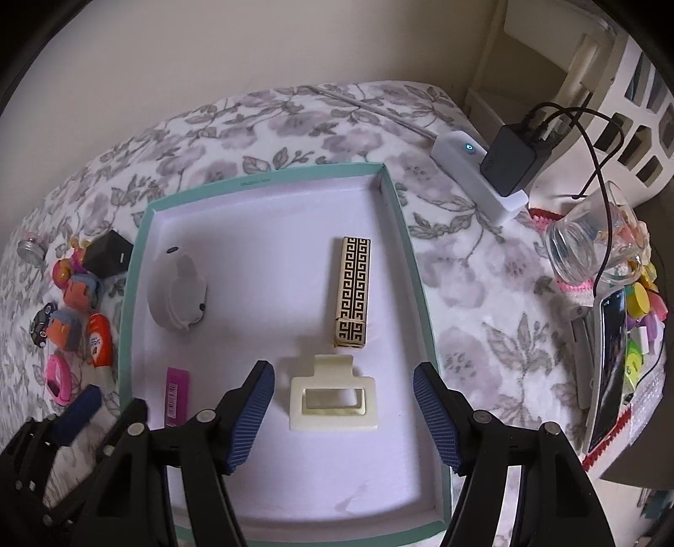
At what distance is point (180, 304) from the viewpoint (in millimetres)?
160

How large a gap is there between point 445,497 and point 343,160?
1.012ft

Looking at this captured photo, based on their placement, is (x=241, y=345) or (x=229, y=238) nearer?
(x=241, y=345)

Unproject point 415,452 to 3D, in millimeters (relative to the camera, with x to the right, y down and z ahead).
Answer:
(52, 110, 155)

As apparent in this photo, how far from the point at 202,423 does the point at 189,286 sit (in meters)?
0.132

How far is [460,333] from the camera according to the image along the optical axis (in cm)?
18.6

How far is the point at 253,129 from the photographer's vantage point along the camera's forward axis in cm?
26.3

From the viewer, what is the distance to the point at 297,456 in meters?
0.153

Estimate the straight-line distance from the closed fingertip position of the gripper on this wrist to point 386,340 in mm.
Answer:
62

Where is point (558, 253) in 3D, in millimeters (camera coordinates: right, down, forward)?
(250, -50, 219)

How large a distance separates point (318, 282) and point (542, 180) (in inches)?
11.24

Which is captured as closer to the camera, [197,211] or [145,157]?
[197,211]

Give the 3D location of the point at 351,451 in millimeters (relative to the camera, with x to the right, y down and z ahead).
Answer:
(7, 106, 156)

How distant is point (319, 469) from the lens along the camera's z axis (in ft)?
0.494

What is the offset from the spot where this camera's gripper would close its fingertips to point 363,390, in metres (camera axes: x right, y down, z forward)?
(0.012, 0.019, 0.018)

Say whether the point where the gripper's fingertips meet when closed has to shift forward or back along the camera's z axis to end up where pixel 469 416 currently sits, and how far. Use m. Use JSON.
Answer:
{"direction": "back", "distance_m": 0.062}

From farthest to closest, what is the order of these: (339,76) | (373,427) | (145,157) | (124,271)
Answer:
(339,76)
(145,157)
(124,271)
(373,427)

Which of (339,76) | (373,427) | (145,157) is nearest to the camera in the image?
(373,427)

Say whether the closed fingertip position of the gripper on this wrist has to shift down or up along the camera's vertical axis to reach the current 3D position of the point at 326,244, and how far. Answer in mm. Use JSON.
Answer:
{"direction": "up", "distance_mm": 79}

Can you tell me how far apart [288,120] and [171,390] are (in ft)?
1.053

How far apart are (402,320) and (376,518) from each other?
0.154 meters

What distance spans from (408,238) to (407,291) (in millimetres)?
39

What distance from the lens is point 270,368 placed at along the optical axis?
0.114 metres

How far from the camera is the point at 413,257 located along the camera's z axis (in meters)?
0.175

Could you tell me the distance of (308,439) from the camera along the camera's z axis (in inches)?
6.21

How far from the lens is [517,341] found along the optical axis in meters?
0.184
